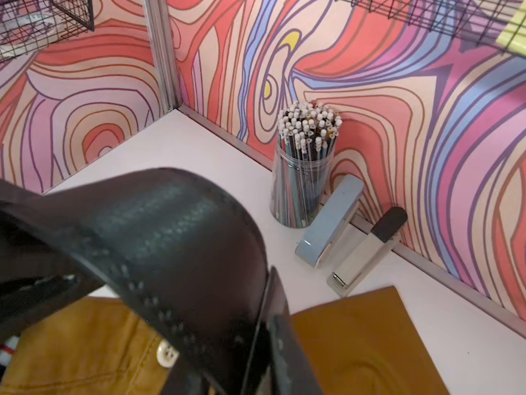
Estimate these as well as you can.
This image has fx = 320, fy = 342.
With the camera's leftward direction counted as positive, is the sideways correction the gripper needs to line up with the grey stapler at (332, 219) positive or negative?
negative

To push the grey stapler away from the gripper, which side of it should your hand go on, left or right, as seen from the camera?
left

